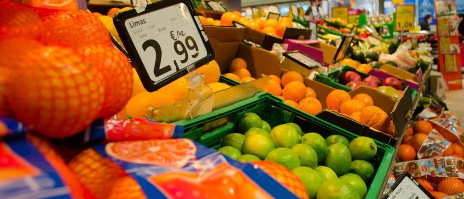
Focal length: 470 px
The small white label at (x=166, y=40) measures 12.9 centimeters across.
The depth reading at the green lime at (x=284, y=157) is 73.3 centimeters.
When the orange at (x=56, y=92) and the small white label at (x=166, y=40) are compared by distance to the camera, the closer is the orange.
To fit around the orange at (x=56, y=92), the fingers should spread 8.5 centimeters.
